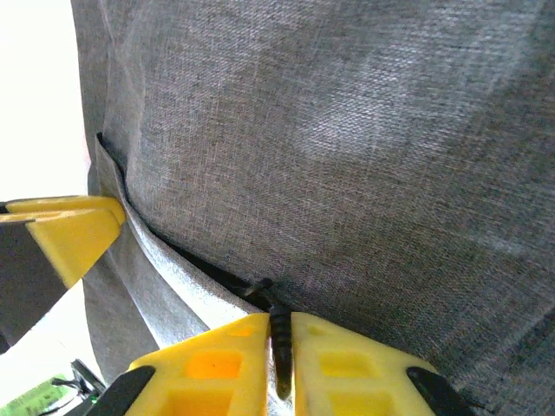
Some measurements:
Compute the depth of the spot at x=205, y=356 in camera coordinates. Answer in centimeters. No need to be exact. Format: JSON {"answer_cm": 7}
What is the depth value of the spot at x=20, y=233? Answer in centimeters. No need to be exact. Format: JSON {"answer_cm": 14}
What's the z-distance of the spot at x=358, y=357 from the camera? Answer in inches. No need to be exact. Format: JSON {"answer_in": 3}
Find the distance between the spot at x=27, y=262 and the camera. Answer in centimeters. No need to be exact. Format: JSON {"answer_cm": 14}
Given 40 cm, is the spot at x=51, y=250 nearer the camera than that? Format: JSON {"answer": true}
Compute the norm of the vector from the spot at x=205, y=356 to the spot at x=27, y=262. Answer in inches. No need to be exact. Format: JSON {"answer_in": 5}
